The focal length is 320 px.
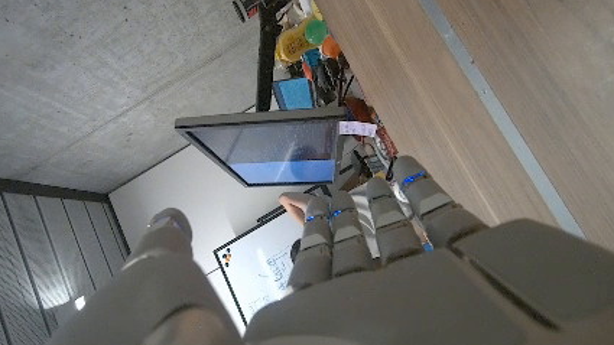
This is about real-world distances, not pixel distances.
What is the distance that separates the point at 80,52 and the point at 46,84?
21.4 centimetres

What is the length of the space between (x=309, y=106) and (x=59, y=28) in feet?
4.101

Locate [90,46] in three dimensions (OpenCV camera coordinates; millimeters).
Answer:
(-882, -467, 1236)

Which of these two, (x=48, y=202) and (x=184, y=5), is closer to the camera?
(x=184, y=5)

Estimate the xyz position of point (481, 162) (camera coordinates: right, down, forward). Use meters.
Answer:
(0.174, -0.008, 0.347)

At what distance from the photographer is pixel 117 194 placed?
2.509m

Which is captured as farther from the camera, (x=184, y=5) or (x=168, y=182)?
(x=168, y=182)

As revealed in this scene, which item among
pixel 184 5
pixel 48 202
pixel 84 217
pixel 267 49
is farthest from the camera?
pixel 84 217

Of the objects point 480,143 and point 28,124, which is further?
point 28,124

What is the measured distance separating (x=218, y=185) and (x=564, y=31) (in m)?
2.397

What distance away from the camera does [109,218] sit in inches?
93.74

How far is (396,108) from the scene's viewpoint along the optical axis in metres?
0.484

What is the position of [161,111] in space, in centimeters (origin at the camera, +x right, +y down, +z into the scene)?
(-90.4, -34.0, 190.3)

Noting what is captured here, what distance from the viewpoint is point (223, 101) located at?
2.212m

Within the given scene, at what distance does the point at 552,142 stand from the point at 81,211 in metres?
2.589

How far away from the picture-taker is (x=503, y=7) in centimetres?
23.9

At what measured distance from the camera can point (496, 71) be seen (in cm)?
27.3

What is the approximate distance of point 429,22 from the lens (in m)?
0.322

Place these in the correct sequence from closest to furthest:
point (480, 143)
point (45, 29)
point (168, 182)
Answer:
point (480, 143) → point (45, 29) → point (168, 182)

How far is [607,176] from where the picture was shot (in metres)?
0.226

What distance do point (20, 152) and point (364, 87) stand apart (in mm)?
1843

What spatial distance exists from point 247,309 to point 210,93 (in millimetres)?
1321

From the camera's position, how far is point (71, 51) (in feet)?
3.955
